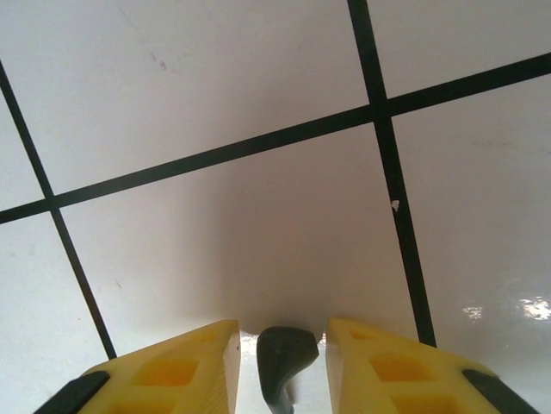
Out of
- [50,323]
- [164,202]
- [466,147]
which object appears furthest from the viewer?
[50,323]

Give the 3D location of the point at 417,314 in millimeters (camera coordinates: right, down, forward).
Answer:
(36, 26, 86)

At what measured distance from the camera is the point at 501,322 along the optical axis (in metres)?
0.081

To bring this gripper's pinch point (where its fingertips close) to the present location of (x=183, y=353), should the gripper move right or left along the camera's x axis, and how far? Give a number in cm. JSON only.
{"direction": "left", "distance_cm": 2.1}

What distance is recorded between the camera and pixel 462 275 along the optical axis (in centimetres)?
8.1

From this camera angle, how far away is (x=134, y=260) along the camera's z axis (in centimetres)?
10.2

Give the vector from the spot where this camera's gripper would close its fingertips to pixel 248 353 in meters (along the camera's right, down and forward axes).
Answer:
(-0.010, 0.008, 0.008)

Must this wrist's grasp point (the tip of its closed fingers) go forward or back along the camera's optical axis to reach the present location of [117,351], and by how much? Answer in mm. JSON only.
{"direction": "forward", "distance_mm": 20}

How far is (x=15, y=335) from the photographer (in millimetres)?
124

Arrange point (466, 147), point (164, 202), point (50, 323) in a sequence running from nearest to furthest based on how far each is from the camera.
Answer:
point (466, 147), point (164, 202), point (50, 323)

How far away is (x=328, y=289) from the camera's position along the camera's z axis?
90mm

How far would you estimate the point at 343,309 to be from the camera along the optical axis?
0.296 ft

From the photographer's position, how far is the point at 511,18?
66 mm

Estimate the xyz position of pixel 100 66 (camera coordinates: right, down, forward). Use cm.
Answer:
(-4.7, -3.8, 9.0)

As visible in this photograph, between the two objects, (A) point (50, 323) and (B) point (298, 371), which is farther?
(A) point (50, 323)

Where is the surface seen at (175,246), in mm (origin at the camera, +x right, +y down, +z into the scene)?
(-29, 10, 98)

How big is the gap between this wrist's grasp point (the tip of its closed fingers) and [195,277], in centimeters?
3.0

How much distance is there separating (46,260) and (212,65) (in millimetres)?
84

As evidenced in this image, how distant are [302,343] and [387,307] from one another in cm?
2.4

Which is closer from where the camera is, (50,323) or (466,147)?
(466,147)

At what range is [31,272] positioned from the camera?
114 millimetres

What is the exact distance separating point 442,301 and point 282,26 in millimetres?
76

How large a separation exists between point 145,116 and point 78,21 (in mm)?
30

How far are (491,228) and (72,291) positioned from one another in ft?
0.405

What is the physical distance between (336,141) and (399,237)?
0.028 metres

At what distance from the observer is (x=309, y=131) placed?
0.081 meters
